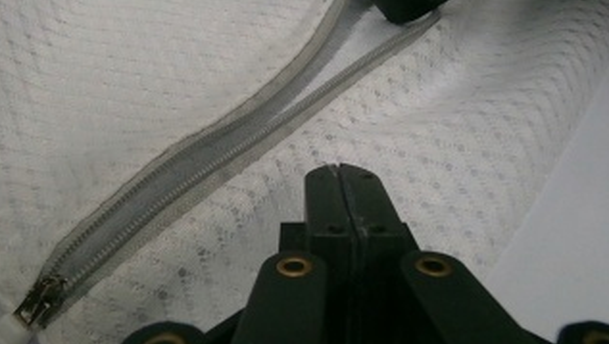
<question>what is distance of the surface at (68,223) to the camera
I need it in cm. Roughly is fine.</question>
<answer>10 cm</answer>
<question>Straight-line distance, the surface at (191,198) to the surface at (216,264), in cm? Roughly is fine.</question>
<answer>3 cm</answer>
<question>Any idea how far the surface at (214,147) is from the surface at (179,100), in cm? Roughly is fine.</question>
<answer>2 cm</answer>
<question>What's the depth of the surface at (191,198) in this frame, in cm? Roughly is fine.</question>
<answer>11 cm</answer>
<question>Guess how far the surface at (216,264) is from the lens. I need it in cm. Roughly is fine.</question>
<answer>9 cm</answer>
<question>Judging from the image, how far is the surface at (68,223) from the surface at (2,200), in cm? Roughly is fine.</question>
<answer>2 cm</answer>
